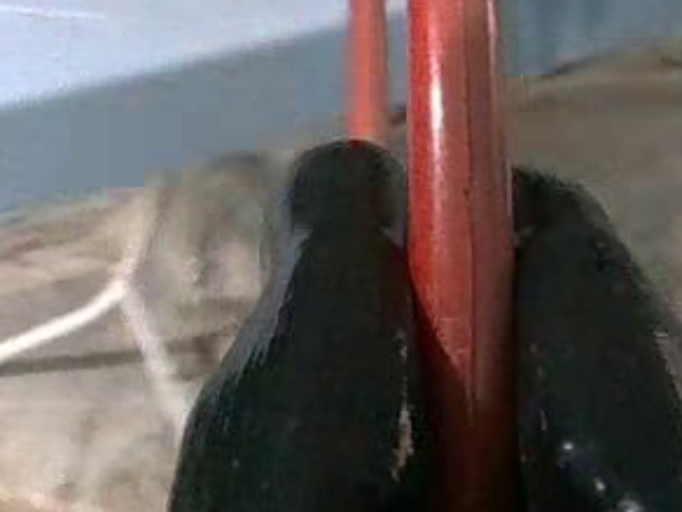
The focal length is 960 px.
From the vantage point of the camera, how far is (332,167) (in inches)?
3.28

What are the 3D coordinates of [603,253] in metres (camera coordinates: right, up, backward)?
(0.020, 0.000, -0.072)

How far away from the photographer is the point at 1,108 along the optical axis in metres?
0.28

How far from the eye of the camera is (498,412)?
0.07 m

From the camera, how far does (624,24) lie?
36.9cm

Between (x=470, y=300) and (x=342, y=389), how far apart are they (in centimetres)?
1.3

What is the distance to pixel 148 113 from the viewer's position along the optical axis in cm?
30.1

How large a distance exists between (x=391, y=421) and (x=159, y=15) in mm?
287

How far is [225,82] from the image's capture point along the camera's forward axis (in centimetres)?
30.7

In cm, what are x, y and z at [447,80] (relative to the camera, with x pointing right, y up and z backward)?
(0.8, 1.4, -7.4)

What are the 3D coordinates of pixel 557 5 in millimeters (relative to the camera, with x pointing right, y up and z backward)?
(82, 94, -349)

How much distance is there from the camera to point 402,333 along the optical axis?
6.6 centimetres

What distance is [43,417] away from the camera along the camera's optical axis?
1.10m

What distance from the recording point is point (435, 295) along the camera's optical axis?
0.07m

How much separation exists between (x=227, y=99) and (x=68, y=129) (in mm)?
51
